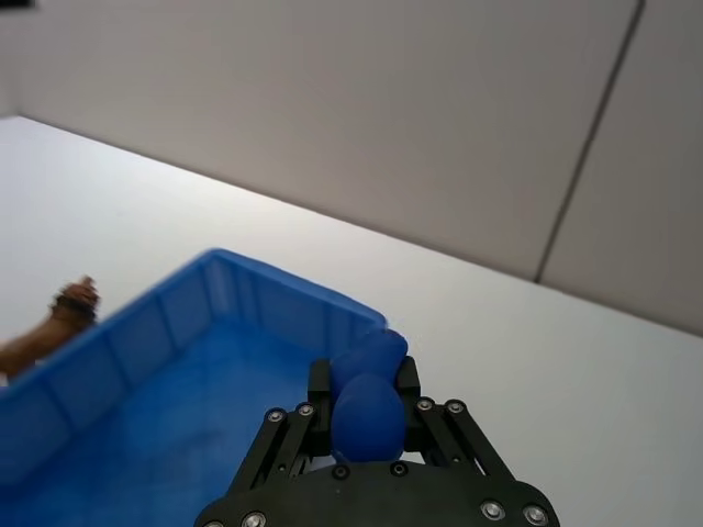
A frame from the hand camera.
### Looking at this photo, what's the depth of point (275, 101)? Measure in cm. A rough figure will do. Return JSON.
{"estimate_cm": 53}

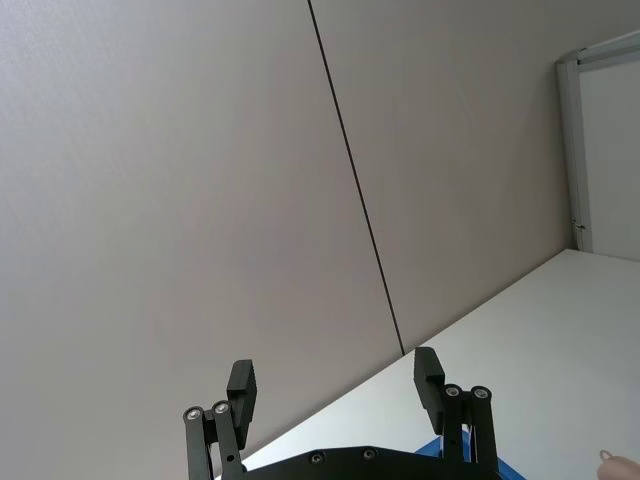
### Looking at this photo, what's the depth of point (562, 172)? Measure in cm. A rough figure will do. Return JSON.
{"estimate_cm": 74}

